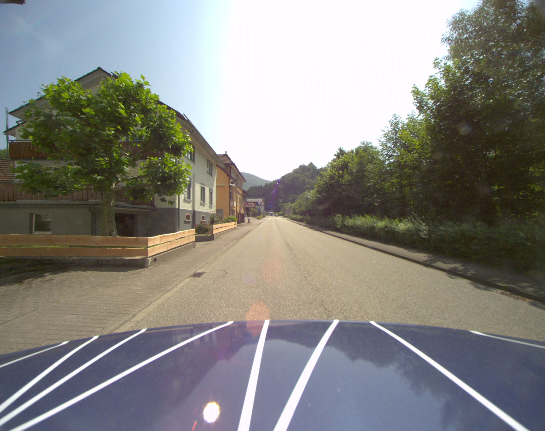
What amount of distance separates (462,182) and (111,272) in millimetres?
16364

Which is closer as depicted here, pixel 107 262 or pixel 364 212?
pixel 107 262

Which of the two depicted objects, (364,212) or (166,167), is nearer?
(166,167)

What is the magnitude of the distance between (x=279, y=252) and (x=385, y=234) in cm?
611

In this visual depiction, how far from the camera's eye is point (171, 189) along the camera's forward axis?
7995mm

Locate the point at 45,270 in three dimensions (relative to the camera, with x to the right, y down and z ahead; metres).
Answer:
(-6.05, 1.47, 5.28)

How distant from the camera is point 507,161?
7974mm

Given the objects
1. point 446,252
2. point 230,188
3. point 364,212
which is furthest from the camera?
point 230,188

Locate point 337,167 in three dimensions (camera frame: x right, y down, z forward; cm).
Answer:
(797, -589, 2548)

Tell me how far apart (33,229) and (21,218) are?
0.61m

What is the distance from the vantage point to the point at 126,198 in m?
9.01

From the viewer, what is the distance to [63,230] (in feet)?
28.8

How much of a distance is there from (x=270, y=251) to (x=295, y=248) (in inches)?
57.6

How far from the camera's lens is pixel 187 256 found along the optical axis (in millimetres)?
8056

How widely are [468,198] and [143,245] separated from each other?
43.1ft

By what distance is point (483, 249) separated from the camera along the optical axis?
6.23 meters

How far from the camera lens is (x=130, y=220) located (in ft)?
42.3

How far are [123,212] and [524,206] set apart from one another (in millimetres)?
18888

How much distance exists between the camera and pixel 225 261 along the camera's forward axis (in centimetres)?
773

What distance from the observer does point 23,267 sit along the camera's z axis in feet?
17.0

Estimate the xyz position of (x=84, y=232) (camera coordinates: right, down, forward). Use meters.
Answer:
(-8.32, 0.74, 8.78)

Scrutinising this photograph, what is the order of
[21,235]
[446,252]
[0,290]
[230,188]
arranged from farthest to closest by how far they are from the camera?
1. [230,188]
2. [21,235]
3. [446,252]
4. [0,290]

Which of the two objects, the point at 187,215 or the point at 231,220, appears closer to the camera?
the point at 187,215
